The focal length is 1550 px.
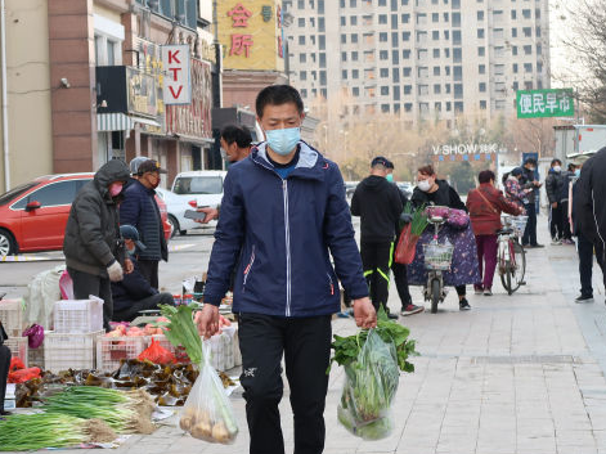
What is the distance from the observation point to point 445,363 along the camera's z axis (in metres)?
13.0

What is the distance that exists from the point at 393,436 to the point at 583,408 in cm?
158

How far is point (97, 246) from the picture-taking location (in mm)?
12625

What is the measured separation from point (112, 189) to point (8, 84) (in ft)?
97.3

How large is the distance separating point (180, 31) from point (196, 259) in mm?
26906

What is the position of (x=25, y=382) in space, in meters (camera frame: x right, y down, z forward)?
(-1.95, 1.09, 10.85)

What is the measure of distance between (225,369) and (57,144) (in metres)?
30.3

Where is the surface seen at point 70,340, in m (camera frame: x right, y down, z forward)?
(-1.79, 0.87, 11.91)

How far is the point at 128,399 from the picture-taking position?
10194 millimetres

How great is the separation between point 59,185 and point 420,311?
13.9 metres

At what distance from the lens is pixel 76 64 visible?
42138 mm

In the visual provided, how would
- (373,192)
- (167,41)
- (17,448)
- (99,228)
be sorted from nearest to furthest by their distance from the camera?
(17,448)
(99,228)
(373,192)
(167,41)

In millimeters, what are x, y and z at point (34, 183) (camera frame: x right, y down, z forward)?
(-5403, -880, 31111)

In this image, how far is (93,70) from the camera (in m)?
42.6

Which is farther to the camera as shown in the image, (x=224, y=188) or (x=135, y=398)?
(x=135, y=398)

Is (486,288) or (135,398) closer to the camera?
(135,398)

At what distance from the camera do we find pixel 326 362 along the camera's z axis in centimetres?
690

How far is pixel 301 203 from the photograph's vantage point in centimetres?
673

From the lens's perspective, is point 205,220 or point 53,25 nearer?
point 205,220

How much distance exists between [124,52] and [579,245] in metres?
30.8

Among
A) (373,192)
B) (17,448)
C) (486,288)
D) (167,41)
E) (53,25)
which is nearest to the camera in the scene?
(17,448)

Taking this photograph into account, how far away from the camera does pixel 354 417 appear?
22.9 ft

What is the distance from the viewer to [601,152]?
25.4ft
